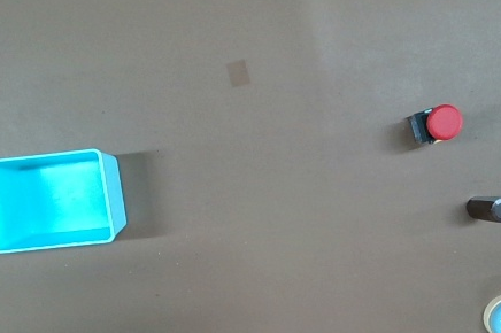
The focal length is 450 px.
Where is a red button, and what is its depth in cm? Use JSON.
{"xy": [444, 119], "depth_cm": 48.5}
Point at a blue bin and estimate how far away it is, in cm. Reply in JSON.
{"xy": [53, 200], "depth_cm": 57.5}
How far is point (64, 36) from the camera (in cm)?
54.3
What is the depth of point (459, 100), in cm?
55.5
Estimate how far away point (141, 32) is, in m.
0.54
